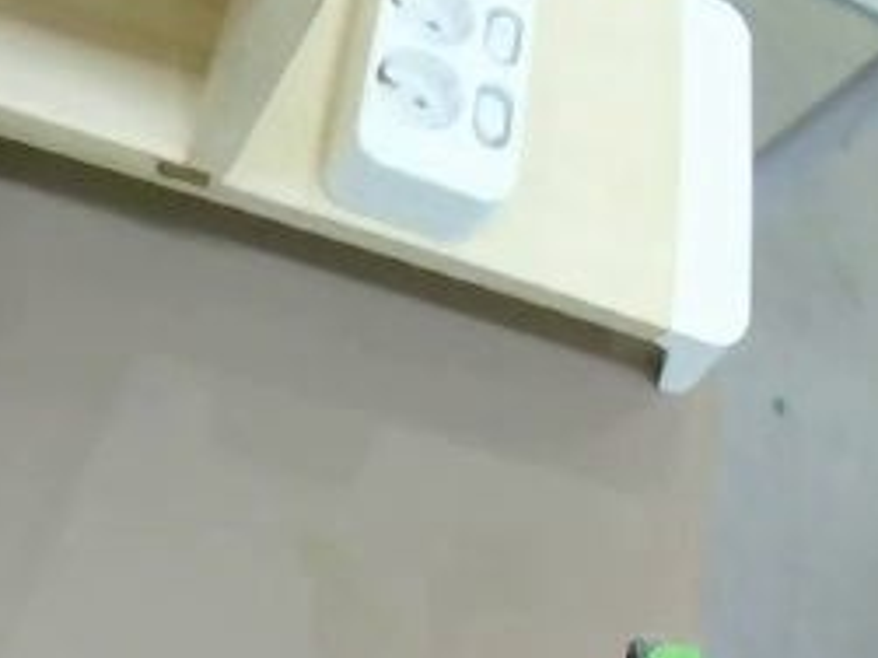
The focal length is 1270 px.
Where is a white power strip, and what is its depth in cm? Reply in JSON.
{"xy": [428, 148], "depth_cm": 48.5}
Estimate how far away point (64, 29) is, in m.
0.48
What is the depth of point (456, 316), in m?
0.57
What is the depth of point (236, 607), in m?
0.50
